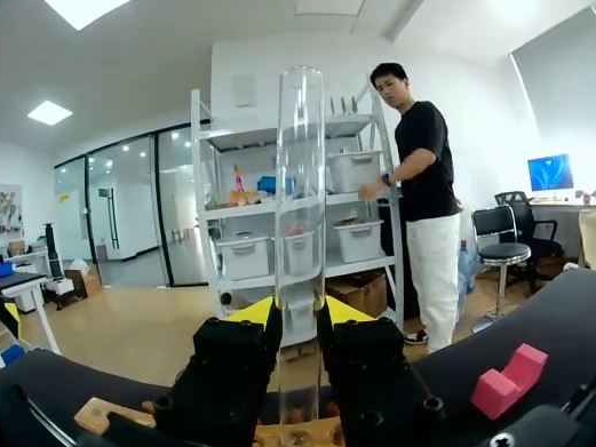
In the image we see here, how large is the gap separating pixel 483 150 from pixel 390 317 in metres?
1.896

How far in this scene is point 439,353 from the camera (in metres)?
0.248

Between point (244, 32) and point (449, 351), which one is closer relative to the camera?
point (449, 351)

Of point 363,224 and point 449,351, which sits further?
point 363,224

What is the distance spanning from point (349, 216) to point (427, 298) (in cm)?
94.7

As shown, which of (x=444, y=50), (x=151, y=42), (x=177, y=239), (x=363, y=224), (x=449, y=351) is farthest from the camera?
(x=177, y=239)

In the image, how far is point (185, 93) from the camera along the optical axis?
2660mm

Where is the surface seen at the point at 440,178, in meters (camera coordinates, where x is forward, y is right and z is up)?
(0.955, 0.652, 0.198)

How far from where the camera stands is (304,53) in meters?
1.781

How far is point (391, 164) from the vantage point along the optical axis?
4.409ft

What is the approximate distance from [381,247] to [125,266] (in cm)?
438.8

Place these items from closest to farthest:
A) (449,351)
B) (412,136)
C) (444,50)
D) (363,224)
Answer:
(449,351)
(412,136)
(363,224)
(444,50)

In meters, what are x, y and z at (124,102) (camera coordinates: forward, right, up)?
(2.422, -2.470, 1.652)

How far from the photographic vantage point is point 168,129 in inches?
116.42

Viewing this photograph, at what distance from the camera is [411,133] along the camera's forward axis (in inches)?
38.73

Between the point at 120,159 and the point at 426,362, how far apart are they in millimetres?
4544

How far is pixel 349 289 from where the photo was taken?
1.371 metres

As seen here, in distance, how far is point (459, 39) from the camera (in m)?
1.558

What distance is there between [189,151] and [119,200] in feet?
5.743

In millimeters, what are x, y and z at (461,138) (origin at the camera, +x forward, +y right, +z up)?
(1835, 1570, 800)

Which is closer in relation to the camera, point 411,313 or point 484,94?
point 411,313

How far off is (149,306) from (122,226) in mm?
1941

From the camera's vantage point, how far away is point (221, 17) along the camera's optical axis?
4.668ft
